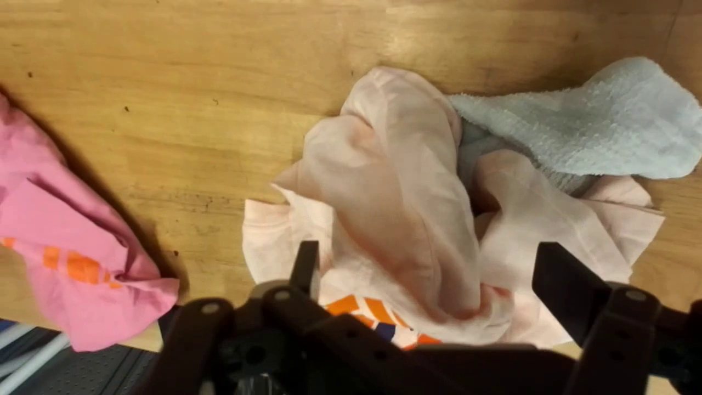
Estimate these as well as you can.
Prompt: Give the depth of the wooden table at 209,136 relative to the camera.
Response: 13.2 in.

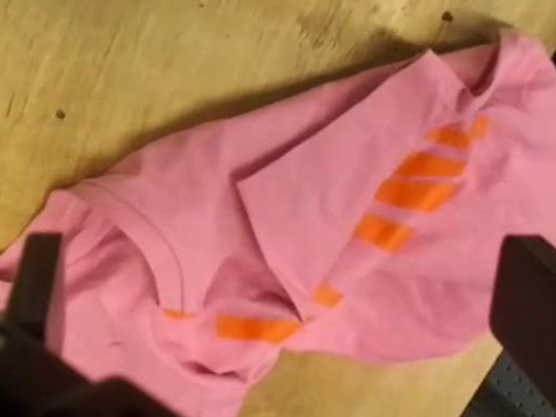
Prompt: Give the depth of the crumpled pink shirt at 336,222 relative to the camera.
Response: 15.6 in.

